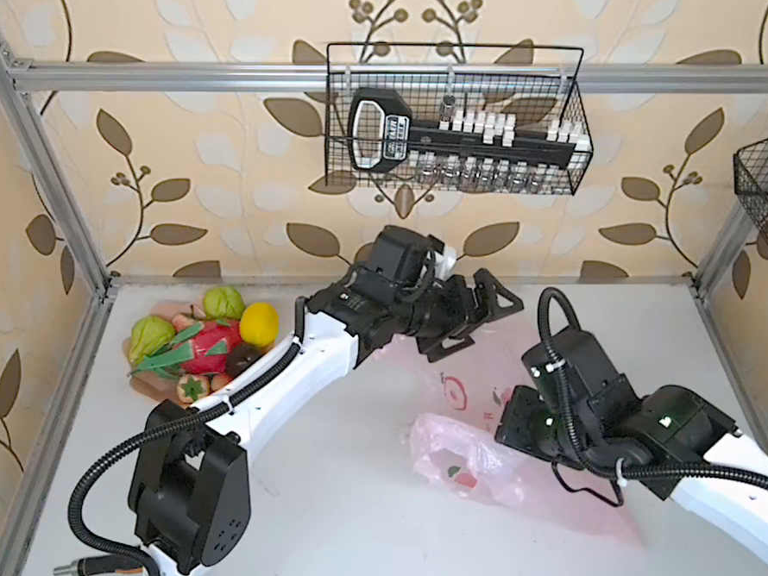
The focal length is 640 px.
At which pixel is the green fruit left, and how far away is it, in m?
(149, 332), 1.039 m
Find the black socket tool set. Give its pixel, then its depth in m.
(471, 145), 0.845 m
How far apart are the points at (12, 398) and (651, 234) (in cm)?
114.4
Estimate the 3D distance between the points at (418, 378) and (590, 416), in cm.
46.0
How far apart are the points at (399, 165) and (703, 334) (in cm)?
66.8
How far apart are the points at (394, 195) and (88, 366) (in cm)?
62.2
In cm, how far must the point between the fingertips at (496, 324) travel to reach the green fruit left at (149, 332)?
56.2
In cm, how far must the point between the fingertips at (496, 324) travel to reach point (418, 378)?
19.8
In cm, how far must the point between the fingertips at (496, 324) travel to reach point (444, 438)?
20.7
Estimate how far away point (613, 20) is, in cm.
88.3
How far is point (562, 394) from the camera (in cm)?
56.6
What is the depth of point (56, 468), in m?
0.996
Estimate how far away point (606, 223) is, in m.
1.155
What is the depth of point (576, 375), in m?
0.549
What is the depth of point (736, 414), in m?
1.044
